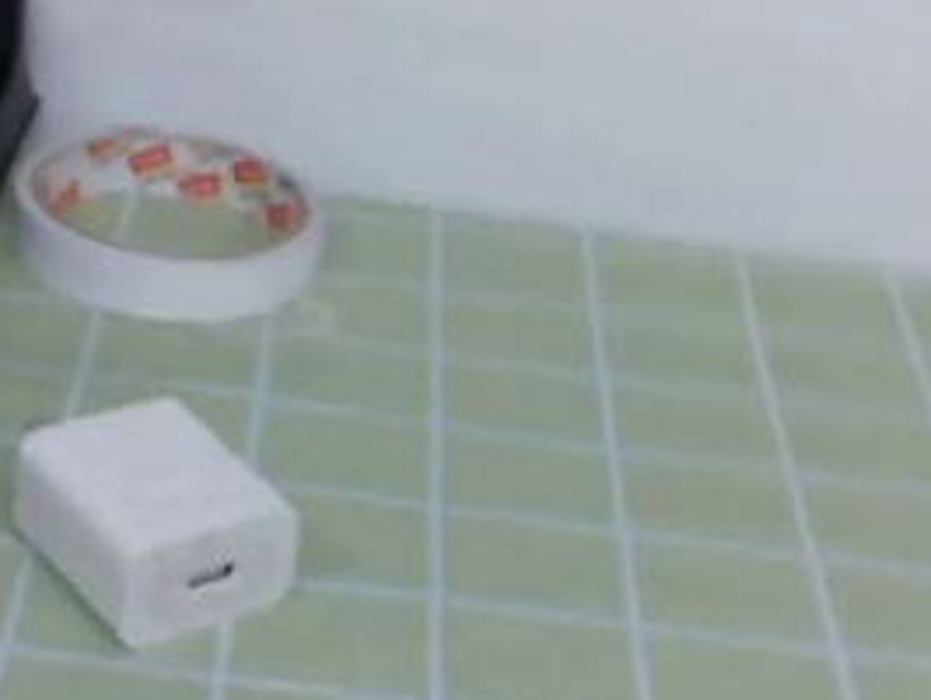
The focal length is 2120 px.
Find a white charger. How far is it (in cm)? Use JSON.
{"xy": [176, 544], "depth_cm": 47.2}
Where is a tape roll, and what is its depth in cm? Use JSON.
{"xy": [145, 222], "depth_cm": 65.2}
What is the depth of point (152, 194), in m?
0.666
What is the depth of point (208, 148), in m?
0.683
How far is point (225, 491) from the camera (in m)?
0.490
